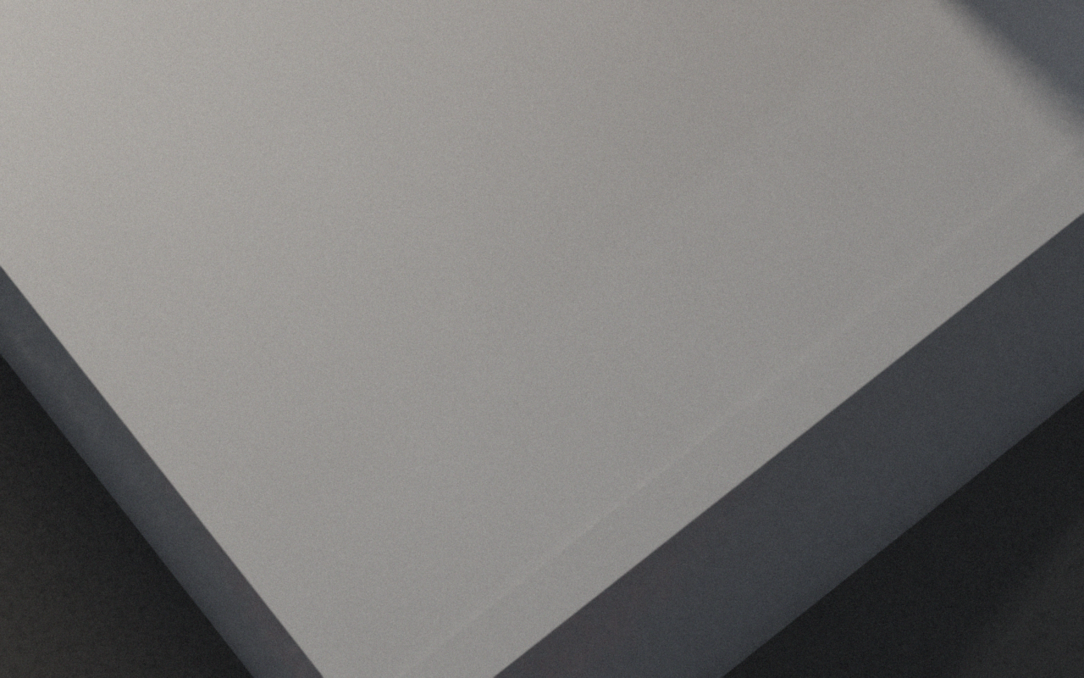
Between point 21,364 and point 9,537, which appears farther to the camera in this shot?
point 9,537

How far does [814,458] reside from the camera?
677 mm

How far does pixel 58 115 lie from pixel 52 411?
26.7 cm

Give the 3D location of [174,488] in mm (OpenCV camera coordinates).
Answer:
(-54, 22, 635)

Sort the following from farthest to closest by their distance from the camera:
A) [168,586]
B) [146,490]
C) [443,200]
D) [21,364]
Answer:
[168,586] → [21,364] → [146,490] → [443,200]

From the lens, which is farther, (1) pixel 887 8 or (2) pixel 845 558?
(2) pixel 845 558

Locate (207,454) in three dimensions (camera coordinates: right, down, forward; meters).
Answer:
(-0.049, 0.017, 0.634)

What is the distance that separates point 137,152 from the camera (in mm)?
643

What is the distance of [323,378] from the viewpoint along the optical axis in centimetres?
63.6

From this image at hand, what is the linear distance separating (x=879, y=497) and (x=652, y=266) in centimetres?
19.2

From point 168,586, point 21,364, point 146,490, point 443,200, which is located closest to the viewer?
point 443,200

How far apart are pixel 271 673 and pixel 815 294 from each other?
21.0 cm

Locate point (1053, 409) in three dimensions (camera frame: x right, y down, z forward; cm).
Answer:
(11.1, 1.5, 93.4)

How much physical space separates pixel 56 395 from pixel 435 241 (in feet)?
0.624

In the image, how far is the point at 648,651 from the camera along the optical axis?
2.499ft

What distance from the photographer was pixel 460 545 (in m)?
0.632

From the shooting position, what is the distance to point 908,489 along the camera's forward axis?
0.850 metres

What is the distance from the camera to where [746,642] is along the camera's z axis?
89.9cm

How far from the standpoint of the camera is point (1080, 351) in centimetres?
85.2

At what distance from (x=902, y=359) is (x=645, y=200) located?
0.045 meters

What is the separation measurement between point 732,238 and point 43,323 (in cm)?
10.4

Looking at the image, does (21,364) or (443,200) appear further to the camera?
(21,364)

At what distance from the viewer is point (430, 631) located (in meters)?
0.629
